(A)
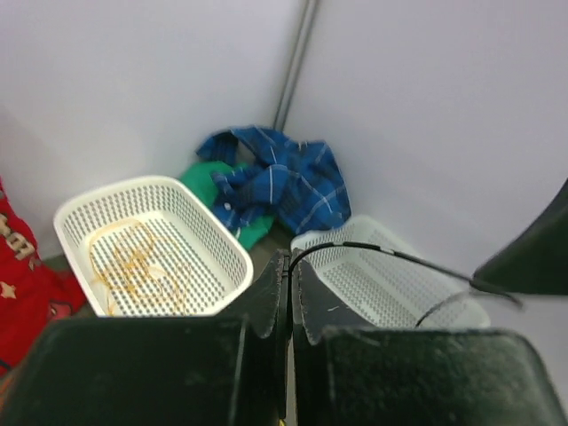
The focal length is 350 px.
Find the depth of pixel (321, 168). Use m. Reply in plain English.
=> About 0.780 meters from the camera.
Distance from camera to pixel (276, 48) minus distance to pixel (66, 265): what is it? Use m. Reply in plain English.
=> 0.155 meters farther.
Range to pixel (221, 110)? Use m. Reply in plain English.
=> Maybe 0.775 meters.
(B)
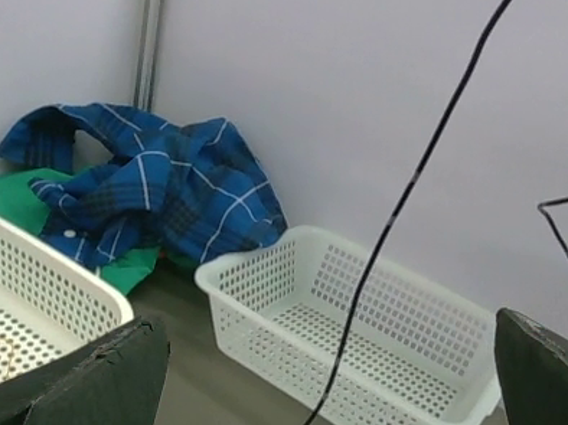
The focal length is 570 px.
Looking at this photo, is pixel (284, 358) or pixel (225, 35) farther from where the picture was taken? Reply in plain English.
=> Pixel (225, 35) lies farther out.
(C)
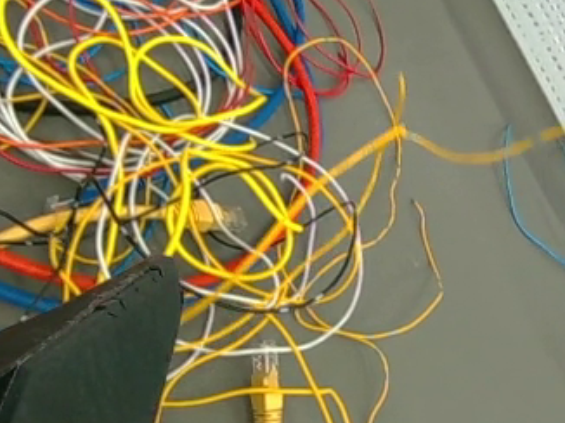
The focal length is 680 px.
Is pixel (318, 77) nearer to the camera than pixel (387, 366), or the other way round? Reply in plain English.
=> Pixel (387, 366), I think.
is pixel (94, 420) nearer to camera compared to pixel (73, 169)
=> Yes
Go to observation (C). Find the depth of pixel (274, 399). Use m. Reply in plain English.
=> 0.307 meters.
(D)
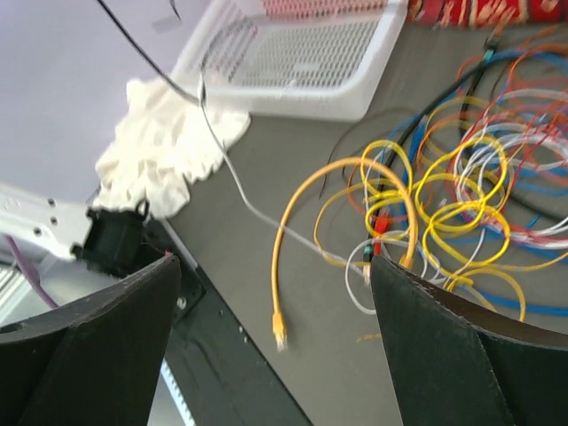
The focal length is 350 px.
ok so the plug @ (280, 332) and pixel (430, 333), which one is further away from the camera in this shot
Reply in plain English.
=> The plug @ (280, 332), I'd say.
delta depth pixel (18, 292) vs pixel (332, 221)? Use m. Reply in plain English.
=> I'd say 0.283 meters.
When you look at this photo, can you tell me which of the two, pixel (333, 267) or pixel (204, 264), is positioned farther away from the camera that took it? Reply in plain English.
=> Pixel (204, 264) is further away.
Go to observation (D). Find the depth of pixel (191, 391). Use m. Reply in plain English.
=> 0.430 meters or so.
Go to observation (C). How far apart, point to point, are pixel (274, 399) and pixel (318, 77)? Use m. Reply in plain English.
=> Straight line: 0.205 meters.
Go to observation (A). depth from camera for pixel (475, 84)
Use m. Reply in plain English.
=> Depth: 0.593 meters.
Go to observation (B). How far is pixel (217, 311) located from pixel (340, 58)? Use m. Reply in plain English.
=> It's about 0.363 meters.
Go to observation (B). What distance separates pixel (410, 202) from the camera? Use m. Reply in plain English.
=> 0.747 meters or so.
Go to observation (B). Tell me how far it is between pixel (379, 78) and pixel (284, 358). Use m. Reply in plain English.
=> It comes to 0.372 meters.
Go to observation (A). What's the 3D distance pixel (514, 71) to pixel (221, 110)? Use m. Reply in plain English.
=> Close to 0.559 meters.
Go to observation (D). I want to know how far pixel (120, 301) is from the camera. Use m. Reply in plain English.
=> About 0.093 meters.
